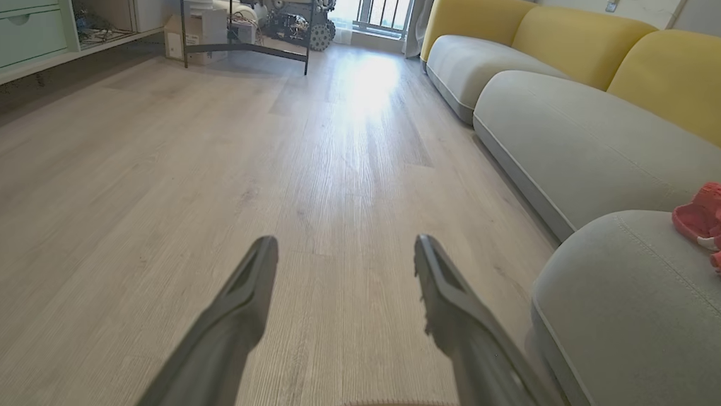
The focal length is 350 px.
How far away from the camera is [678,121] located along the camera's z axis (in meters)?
1.281

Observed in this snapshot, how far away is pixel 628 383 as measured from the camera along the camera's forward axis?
457 millimetres

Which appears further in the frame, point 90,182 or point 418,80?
point 418,80

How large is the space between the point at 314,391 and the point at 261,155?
0.862 metres

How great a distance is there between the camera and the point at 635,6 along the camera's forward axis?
1951 millimetres

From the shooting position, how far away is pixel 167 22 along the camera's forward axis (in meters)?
1.899

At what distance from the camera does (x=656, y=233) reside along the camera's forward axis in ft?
1.681

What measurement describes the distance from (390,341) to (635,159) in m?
0.743

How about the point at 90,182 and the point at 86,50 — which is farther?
the point at 86,50

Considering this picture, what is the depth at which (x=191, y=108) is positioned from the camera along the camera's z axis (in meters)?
1.478

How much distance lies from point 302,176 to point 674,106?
144.7 centimetres

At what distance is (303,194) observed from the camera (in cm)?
107.0

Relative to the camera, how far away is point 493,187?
1347 millimetres

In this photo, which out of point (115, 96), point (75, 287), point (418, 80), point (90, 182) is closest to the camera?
point (75, 287)

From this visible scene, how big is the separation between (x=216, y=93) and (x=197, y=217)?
1.025 meters

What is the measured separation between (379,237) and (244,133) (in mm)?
756

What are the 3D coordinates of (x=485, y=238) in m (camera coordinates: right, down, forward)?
(0.372, 0.105, 1.042)

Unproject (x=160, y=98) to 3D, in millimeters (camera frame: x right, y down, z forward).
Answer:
(-896, -466, 1509)

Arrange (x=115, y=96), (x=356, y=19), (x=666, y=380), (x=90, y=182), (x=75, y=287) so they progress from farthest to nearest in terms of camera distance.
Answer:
(x=356, y=19) > (x=115, y=96) > (x=90, y=182) > (x=75, y=287) > (x=666, y=380)

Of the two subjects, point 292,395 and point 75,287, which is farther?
point 75,287

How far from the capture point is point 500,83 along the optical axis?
1.558 meters

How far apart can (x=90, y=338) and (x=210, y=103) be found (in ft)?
4.007

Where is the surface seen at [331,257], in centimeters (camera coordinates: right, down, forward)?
(-7.5, 13.5, 85.2)
